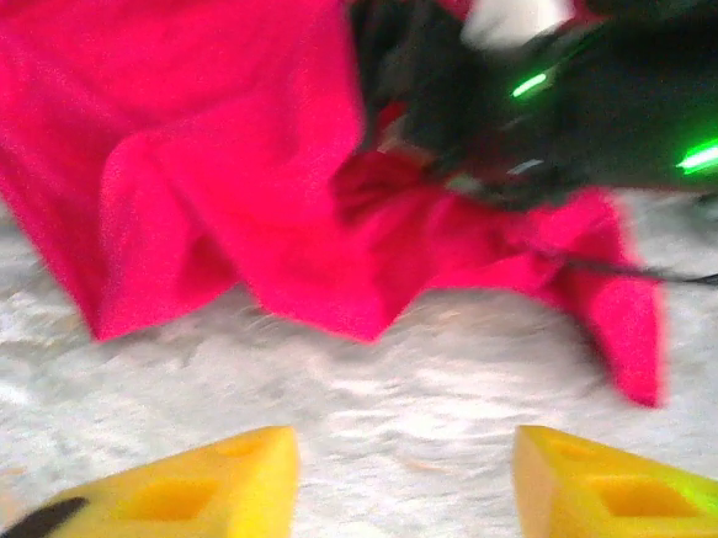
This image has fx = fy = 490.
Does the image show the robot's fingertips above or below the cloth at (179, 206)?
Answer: below
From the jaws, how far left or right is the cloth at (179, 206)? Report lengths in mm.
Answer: left 99
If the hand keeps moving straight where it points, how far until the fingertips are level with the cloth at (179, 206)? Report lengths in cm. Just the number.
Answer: 13.3
